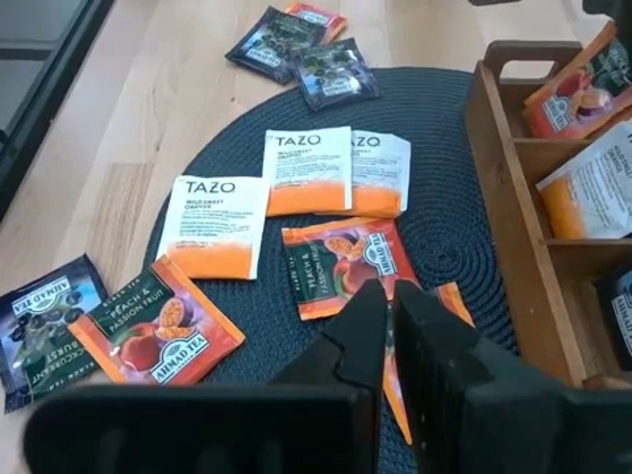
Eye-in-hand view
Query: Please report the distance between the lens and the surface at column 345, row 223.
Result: around 11.3 in
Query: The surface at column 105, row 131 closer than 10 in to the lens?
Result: no
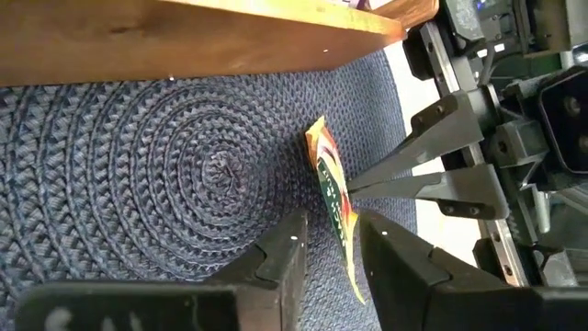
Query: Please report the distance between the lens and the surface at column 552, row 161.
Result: around 6.2 in
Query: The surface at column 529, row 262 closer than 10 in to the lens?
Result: yes
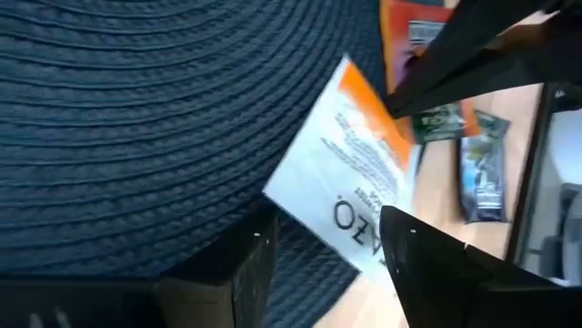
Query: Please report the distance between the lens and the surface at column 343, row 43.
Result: around 5.2 in
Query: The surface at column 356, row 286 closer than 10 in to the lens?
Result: yes
